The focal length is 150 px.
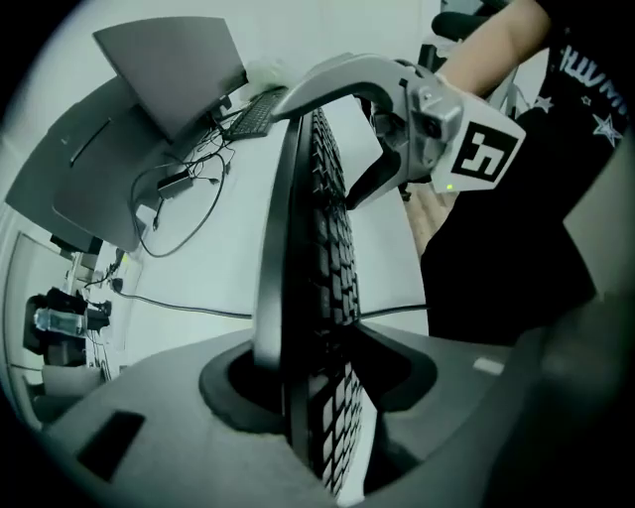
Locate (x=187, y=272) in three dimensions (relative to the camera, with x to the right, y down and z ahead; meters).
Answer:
(-0.225, 0.036, 0.207)

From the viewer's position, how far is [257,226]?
0.735 ft

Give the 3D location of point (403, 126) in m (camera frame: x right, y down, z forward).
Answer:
(0.078, -0.114, 0.102)

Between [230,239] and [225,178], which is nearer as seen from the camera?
[230,239]

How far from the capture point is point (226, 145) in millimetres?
348

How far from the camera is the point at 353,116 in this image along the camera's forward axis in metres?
0.348

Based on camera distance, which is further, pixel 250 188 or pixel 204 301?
pixel 250 188

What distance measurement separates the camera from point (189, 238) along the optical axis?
0.764ft

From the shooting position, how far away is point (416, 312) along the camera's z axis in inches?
6.21

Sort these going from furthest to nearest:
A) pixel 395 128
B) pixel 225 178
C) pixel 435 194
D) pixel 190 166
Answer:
pixel 435 194, pixel 190 166, pixel 225 178, pixel 395 128

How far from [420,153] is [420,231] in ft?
3.560

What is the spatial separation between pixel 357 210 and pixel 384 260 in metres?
0.084

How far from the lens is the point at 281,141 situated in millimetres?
318

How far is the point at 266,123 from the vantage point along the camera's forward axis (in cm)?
34.1

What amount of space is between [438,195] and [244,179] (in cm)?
149.4

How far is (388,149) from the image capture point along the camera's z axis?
0.126 metres

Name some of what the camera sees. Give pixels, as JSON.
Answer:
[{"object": "keyboard", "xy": [322, 229]}]

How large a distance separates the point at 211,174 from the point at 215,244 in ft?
0.712
